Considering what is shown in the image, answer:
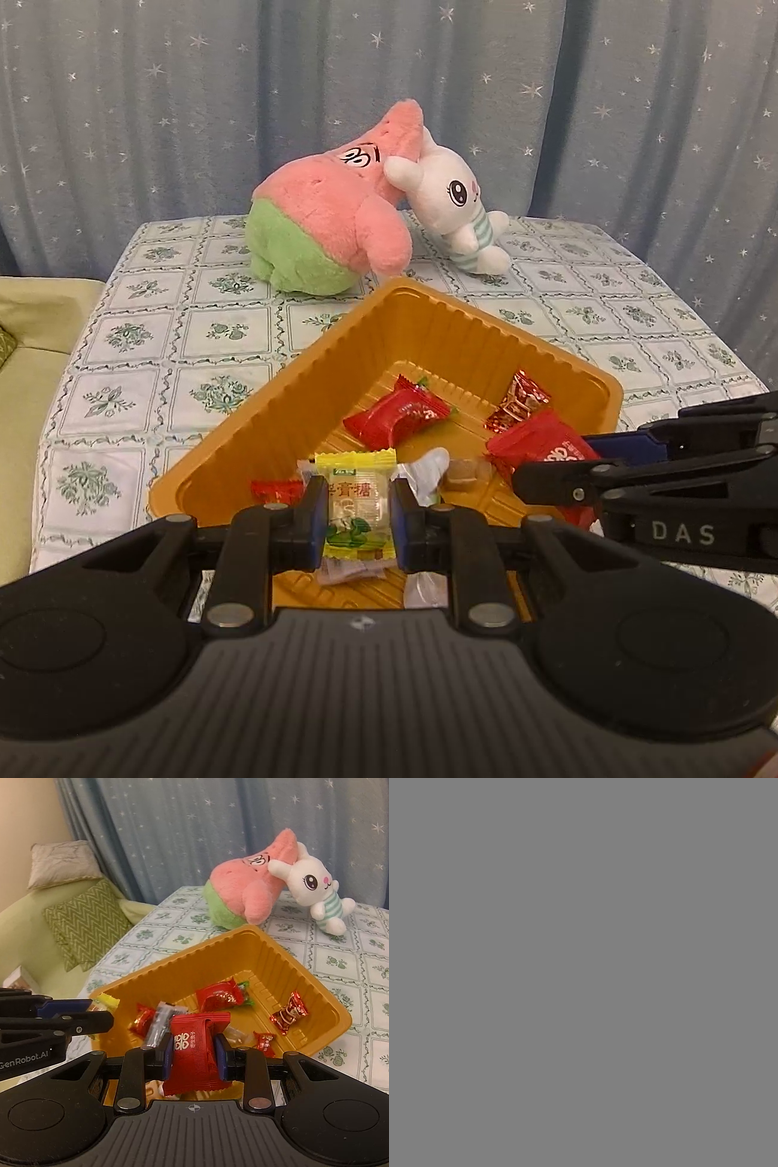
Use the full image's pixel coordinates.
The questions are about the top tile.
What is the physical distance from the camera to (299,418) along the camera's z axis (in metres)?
0.298

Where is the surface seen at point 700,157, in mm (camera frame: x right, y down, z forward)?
(640, -457, 646)

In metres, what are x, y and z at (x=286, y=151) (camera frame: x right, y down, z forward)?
(-0.184, -0.443, 0.731)

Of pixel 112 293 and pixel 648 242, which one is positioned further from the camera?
pixel 648 242

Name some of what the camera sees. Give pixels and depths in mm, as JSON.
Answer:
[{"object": "orange tray", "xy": [278, 383], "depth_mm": 277}, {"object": "yellow candy", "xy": [354, 510], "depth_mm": 142}]

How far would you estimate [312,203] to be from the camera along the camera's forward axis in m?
0.388

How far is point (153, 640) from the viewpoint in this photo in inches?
1.95

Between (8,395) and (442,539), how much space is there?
1.012 meters

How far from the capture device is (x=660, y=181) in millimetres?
725

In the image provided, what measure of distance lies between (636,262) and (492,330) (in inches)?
18.40

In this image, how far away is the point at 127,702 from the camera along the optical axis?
0.123 feet

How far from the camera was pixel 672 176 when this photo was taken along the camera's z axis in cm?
70.1

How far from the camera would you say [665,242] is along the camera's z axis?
2.621 ft

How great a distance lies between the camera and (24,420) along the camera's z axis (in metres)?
0.666

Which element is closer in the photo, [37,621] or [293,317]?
[37,621]

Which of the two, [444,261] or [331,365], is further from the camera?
[444,261]

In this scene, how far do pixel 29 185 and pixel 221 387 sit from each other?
35.10 inches

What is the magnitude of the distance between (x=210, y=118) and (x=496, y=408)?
0.685m
